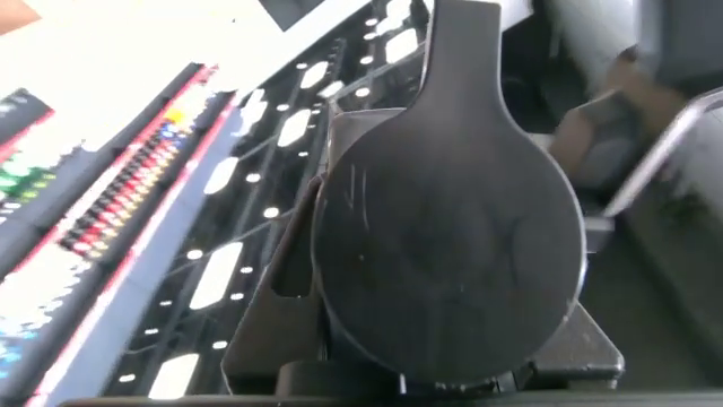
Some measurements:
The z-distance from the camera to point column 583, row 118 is 21.6cm.
